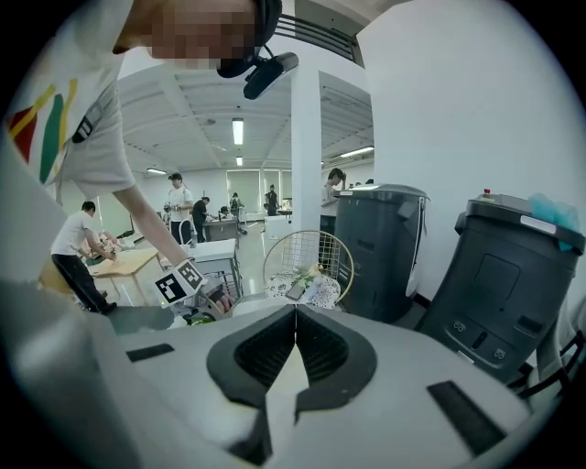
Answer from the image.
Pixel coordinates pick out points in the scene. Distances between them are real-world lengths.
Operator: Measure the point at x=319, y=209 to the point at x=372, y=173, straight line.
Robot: 4.10 meters.
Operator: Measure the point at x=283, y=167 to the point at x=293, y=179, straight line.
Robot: 3.94 meters.
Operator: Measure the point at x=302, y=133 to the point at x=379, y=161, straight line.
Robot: 0.99 meters.
